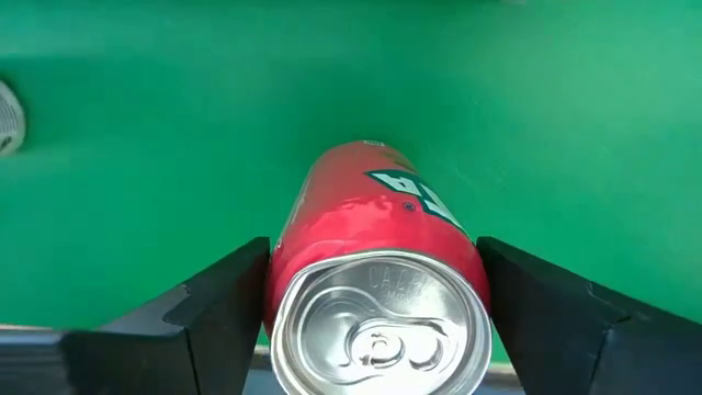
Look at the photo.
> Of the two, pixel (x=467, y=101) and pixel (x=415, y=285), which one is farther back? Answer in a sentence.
Out of pixel (x=467, y=101) and pixel (x=415, y=285), the one further from the camera is pixel (x=467, y=101).
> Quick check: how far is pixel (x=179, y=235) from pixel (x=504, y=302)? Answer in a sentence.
As the crow flies, pixel (x=179, y=235) to pixel (x=504, y=302) is 221 millimeters.
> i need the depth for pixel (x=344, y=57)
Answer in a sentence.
Measured from the camera, pixel (x=344, y=57) is 190 millimeters away.
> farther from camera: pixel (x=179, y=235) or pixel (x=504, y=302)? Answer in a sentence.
When pixel (x=179, y=235) and pixel (x=504, y=302) are compared by camera distance, the farther is pixel (x=179, y=235).
